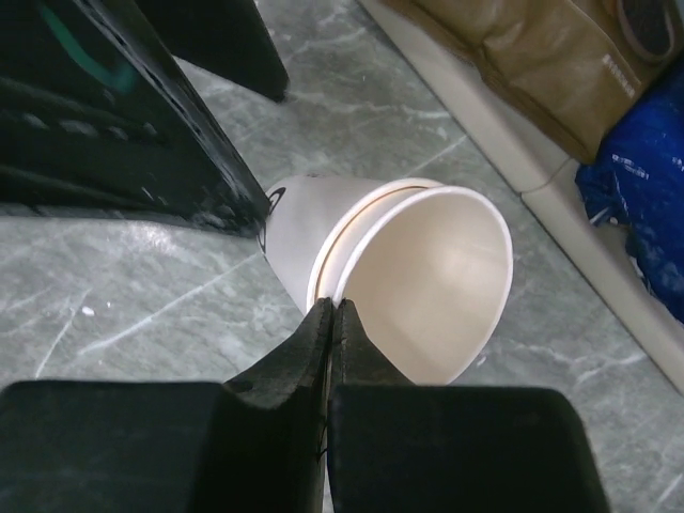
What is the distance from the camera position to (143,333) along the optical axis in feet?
0.975

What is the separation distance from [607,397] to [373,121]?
29.4cm

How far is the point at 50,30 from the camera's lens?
0.237ft

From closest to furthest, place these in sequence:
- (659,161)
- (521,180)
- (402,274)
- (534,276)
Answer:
(402,274) → (659,161) → (521,180) → (534,276)

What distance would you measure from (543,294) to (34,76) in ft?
1.077

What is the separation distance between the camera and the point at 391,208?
139 mm

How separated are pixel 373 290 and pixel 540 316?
0.614ft

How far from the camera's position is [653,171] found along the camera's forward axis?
244 millimetres

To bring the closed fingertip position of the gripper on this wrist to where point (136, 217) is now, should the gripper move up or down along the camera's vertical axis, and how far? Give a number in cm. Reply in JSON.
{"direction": "up", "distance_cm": 2.8}

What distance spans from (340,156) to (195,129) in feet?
0.676

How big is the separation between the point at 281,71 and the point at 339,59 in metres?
0.119

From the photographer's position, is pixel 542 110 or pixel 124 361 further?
pixel 124 361

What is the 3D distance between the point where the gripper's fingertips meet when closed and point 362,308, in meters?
0.054

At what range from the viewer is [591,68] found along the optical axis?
0.779 feet

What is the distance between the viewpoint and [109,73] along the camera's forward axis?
0.078 m

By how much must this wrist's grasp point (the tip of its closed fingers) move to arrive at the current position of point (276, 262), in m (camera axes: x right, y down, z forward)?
(-0.030, -0.014, 0.056)

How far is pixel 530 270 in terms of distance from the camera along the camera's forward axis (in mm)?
319

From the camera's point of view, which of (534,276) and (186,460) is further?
(534,276)

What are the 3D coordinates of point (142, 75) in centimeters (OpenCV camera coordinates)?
(-3.9, -3.4, 7.9)

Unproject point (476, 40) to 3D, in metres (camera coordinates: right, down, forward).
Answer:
(0.072, -0.123, 0.239)

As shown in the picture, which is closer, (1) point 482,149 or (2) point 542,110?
(2) point 542,110

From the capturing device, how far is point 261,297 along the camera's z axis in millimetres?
301

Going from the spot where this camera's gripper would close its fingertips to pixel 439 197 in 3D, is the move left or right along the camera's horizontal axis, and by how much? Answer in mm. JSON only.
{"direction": "right", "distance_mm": 40}

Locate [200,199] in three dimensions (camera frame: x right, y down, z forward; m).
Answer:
(-0.037, -0.013, 0.103)

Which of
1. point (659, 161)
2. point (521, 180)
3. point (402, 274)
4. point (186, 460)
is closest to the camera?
point (186, 460)

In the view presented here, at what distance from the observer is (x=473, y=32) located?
0.777 feet

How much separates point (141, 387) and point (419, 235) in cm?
16.7
